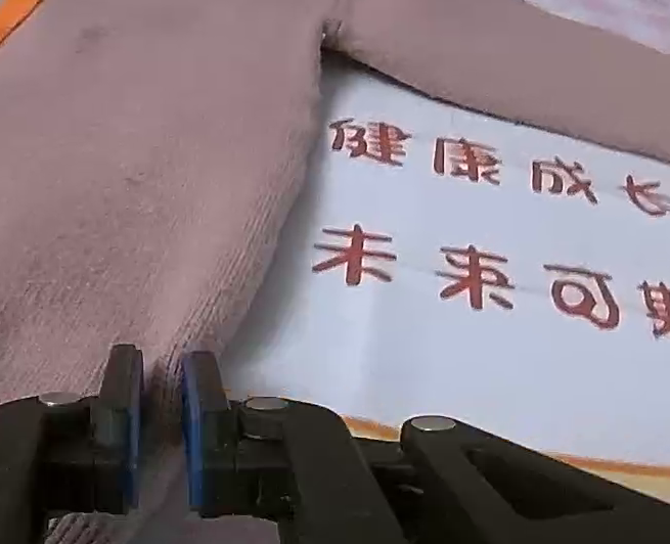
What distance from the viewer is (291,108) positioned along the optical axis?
240 mm

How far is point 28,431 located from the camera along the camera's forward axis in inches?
3.33

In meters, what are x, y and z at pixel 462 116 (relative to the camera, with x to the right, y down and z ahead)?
(0.052, -0.060, 0.296)

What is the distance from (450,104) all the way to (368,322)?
0.434 ft

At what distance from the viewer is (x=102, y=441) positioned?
0.301 feet

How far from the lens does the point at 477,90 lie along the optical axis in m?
0.299

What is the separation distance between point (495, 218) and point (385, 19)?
113 millimetres

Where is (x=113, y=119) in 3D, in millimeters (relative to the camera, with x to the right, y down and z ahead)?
(-64, -44, 212)

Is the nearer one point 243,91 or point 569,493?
point 569,493

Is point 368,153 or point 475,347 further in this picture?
point 368,153

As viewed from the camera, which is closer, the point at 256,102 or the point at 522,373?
the point at 522,373

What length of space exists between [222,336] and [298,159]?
7.4 centimetres

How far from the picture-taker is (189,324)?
16.1cm

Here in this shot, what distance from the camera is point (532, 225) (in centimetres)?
25.0

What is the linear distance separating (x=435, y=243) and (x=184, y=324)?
9.8 cm

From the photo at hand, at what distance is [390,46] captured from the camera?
303 mm

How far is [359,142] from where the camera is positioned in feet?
0.880

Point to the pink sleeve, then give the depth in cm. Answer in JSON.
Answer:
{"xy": [592, 101], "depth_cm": 30.7}
